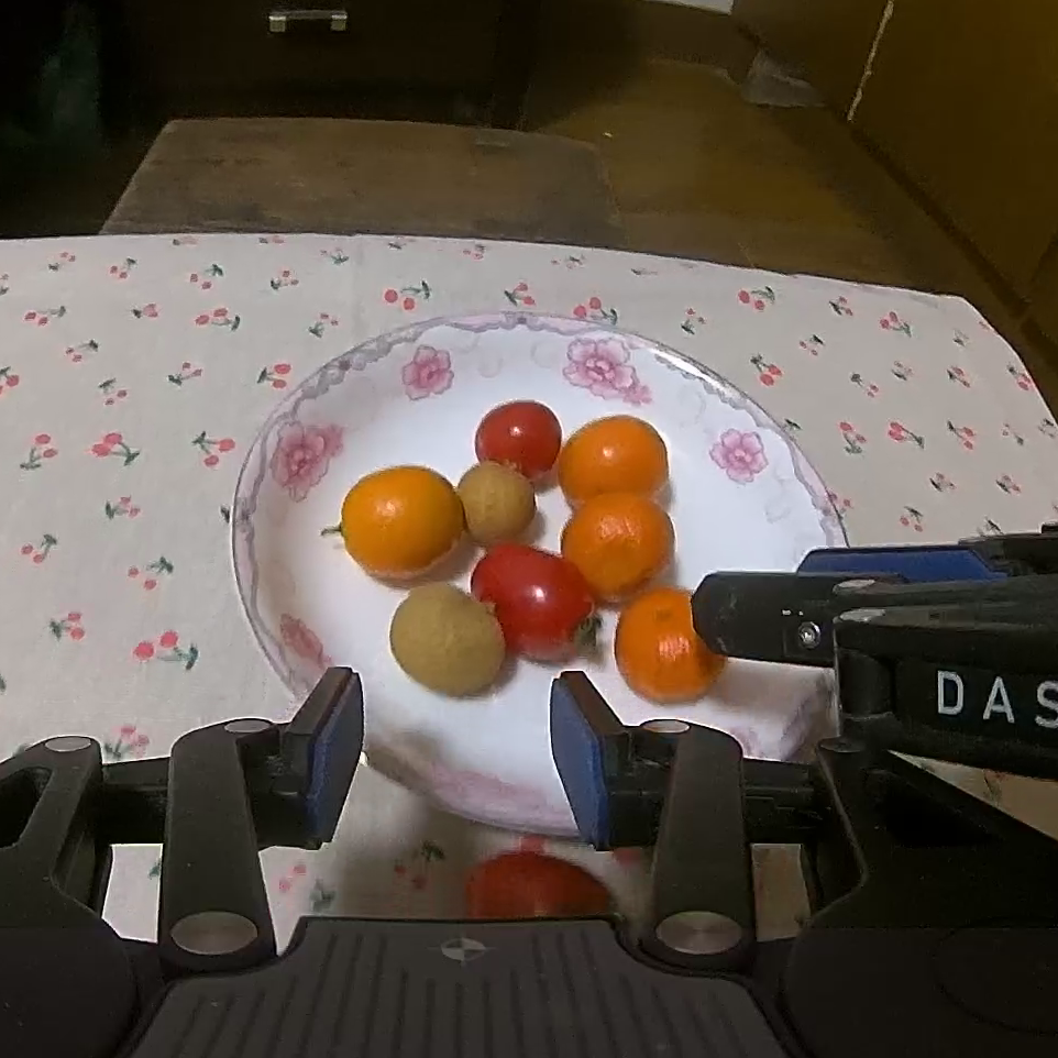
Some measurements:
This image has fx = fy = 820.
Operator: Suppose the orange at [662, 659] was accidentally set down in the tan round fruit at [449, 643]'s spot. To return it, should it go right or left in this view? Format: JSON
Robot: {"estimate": "right"}
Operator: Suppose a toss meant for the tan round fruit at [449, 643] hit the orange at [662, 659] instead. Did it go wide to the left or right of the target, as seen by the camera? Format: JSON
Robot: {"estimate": "right"}
